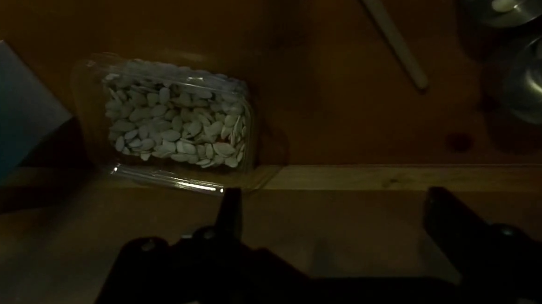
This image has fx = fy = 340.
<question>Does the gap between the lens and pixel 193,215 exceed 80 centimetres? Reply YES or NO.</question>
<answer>NO</answer>
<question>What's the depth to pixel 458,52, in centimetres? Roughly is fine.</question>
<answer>32 centimetres</answer>
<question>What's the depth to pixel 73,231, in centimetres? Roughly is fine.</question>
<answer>39 centimetres</answer>
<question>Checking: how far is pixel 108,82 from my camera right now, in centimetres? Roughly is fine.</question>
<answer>36 centimetres</answer>
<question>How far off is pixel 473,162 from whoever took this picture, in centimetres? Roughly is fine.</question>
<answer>39 centimetres</answer>
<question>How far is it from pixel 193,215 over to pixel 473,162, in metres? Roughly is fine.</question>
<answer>0.33 metres</answer>
